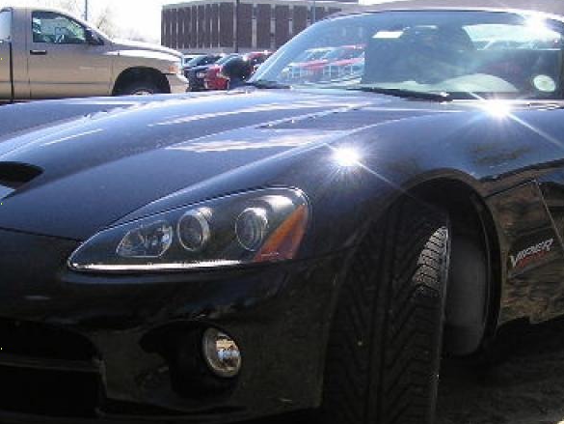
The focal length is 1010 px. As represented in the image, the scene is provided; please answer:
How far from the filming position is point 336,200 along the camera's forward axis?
2561mm

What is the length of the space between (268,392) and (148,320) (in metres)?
0.35

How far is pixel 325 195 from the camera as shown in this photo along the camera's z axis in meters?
2.56

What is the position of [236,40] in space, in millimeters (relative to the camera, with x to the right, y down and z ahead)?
(-3156, -11956, 71083)

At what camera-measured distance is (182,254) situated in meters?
2.43

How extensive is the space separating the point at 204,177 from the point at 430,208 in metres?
0.63

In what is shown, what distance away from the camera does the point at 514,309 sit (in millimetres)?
3168

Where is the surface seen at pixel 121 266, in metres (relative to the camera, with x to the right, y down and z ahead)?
(-0.38, 0.13, 2.43)

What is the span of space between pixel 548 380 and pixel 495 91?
104 centimetres

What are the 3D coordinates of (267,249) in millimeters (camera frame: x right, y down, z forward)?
(-35, 90, 2435)

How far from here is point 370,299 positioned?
8.42 ft

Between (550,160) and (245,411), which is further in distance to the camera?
(550,160)

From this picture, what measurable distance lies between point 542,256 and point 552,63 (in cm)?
95

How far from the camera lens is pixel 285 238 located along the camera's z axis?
8.06 ft

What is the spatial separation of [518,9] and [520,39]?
0.26m

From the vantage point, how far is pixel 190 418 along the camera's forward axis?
242 cm

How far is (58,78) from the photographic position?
15.3 metres

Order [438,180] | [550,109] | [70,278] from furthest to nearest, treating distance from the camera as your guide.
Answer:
[550,109]
[438,180]
[70,278]

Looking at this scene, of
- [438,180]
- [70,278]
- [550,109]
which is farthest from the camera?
[550,109]

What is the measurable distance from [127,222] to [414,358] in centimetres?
81

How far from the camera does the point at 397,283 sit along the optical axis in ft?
8.55

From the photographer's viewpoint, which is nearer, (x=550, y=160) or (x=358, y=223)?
(x=358, y=223)

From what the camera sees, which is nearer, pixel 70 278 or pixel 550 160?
pixel 70 278
